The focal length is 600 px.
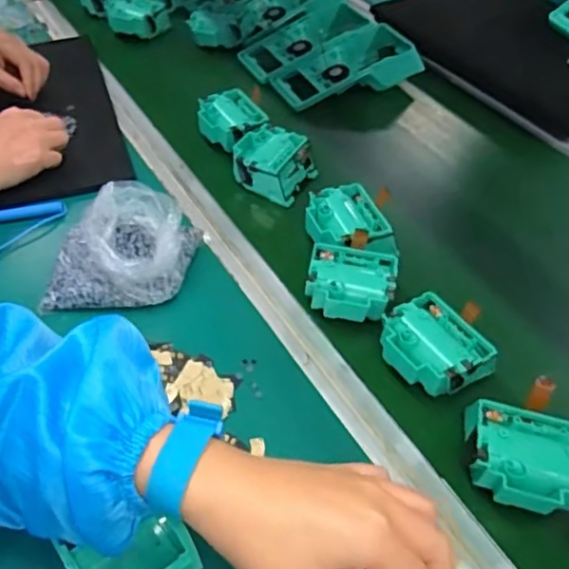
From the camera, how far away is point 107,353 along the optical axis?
31.7cm

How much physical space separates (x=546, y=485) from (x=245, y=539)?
0.748ft

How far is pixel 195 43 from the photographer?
0.90 metres

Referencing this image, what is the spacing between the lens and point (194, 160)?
0.81 metres

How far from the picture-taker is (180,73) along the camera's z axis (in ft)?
2.95

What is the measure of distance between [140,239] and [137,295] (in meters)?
0.08

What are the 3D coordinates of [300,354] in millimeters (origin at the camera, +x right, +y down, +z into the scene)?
(8, 61, 519)

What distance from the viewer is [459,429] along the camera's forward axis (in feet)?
1.63

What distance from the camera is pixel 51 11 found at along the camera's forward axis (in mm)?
946

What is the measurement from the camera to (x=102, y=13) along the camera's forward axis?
92.9cm

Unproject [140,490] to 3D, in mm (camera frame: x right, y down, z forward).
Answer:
(-79, 110, 307)

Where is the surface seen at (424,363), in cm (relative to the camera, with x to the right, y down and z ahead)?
(10.1, 6.3, 48.7)

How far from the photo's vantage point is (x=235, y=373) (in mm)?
491

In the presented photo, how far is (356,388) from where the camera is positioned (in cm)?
49.1

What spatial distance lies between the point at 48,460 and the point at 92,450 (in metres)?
0.03
